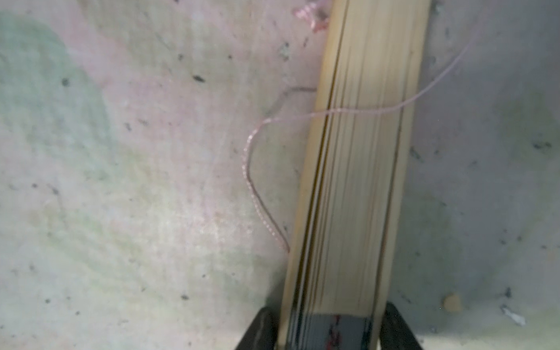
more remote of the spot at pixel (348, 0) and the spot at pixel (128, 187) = The spot at pixel (128, 187).
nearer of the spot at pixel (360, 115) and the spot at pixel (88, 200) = The spot at pixel (360, 115).
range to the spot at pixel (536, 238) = 3.0 inches.
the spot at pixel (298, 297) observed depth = 3.2 inches.
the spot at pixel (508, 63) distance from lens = 2.5 inches.
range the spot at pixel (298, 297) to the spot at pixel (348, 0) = 3.1 inches.
